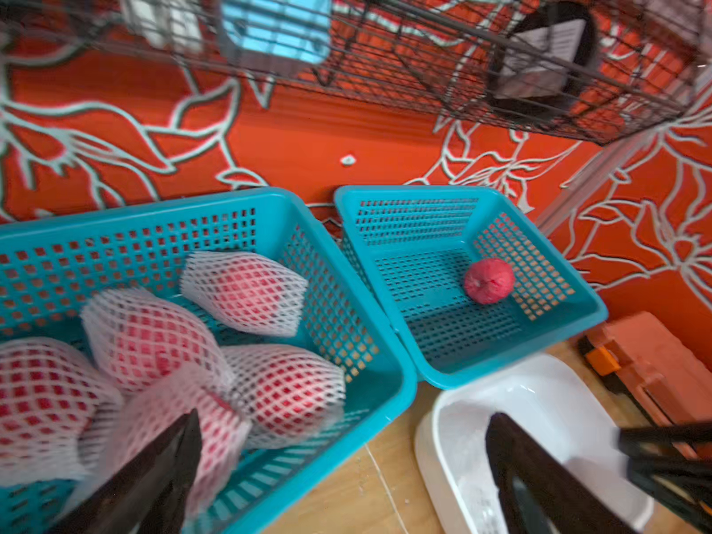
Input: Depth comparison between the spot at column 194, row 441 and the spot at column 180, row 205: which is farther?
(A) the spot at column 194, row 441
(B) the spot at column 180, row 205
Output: (B) the spot at column 180, row 205
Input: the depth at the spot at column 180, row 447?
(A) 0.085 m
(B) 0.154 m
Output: (A) 0.085 m
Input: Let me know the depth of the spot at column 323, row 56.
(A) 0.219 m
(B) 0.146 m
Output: (B) 0.146 m
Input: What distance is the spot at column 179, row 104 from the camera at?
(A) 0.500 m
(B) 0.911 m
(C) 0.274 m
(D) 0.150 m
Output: (C) 0.274 m
